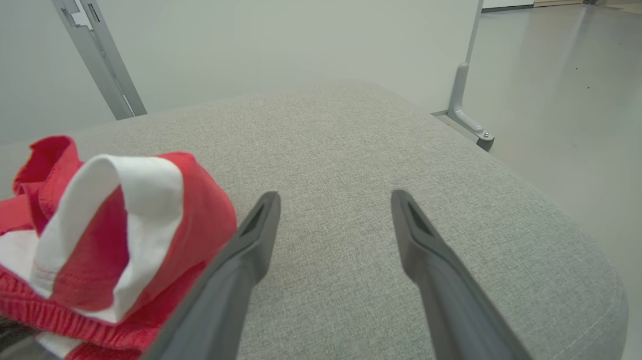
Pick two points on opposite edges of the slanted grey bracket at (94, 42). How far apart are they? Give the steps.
True size ≈ 7.8 cm
Edge pixels: (78, 51), (110, 35)
Size in pixels = √((110 - 78)² + (51 - 35)²) = 36 px
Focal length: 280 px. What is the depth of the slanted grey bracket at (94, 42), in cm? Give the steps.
Depth = focal length × true size / size in pixels = 280 × 7.8 / 36 = 60.7 cm
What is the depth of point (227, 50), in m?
0.68
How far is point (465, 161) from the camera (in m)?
0.30
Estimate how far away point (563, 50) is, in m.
1.77
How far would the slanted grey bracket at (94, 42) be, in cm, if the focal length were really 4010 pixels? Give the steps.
Depth = focal length × true size / size in pixels = 4010 × 7.8 / 36 = 868.8 cm
